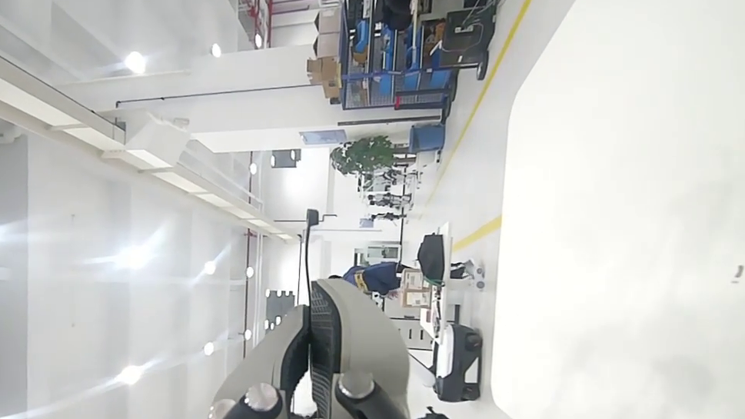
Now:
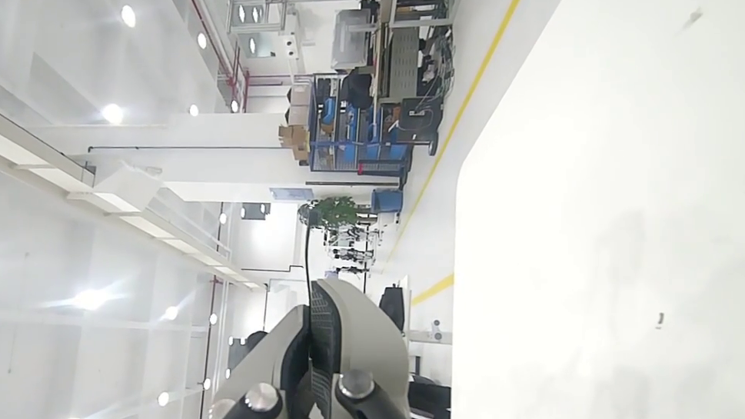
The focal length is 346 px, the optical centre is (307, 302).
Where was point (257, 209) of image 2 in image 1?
[287, 156]
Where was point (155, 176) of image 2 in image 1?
[183, 128]
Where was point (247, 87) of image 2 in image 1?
[270, 16]
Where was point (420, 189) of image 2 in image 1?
[466, 121]
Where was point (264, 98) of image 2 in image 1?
[289, 27]
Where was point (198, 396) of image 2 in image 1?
[240, 346]
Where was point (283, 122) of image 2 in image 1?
[311, 55]
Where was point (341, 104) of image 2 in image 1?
[376, 26]
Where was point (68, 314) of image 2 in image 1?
[117, 272]
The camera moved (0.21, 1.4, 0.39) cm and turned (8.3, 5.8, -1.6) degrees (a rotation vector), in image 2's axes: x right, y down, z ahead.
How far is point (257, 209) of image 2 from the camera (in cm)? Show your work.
Same point in image 1: (287, 156)
Lens distortion: small
Without the rotation = (287, 156) rotated by (-8.3, -5.8, 1.6) degrees = (257, 210)
Shift in y = 210 - 209 = 1 px, too small to triangulate
Depth by eye: about 749.6 cm
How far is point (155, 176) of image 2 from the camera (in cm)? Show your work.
Same point in image 1: (183, 128)
Lens distortion: small
Without the rotation = (183, 128) rotated by (-8.3, -5.8, 1.6) degrees = (155, 178)
Shift in y = 178 - 176 = 2 px, too small to triangulate
Depth by eye: about 473.7 cm
